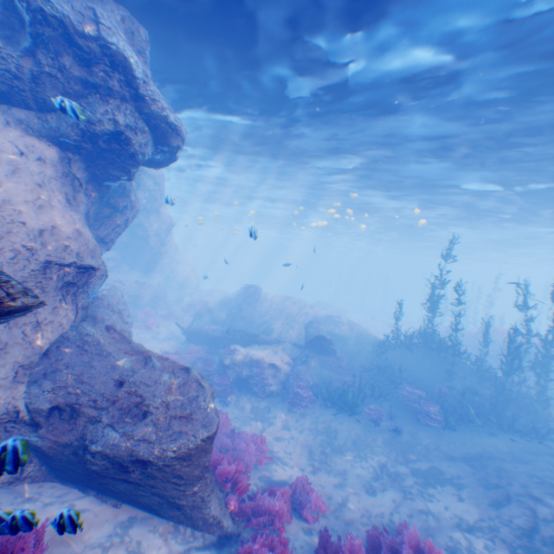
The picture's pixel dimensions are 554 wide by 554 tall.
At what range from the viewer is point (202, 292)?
31.4 m

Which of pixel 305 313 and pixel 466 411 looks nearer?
pixel 466 411

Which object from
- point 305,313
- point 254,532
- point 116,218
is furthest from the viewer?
point 305,313

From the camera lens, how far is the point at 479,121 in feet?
37.3

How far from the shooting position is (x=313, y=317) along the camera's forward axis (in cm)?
2302

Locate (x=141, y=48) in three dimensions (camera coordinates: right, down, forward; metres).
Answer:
(-4.38, -7.38, 8.96)

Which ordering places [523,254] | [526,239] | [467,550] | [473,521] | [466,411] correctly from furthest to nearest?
[523,254]
[526,239]
[466,411]
[473,521]
[467,550]

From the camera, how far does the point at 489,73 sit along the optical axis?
8883mm

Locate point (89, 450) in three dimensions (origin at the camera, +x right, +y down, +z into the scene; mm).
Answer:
(-3512, 3253, 5191)

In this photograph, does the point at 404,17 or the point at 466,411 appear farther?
the point at 466,411

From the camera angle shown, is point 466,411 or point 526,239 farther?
point 526,239

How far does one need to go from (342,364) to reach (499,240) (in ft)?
94.2

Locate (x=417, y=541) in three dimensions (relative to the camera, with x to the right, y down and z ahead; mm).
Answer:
(3164, 5948, 6230)

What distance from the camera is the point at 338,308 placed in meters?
39.7

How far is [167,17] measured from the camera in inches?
335

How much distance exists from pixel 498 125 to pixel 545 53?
3881mm

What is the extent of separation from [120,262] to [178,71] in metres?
17.7

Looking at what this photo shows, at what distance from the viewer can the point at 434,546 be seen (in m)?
5.95

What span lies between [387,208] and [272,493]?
2455 cm

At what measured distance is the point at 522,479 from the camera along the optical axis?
27.8 ft

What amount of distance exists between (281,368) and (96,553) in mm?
11841

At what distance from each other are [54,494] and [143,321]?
17.4 m

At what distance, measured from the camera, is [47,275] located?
21.2ft
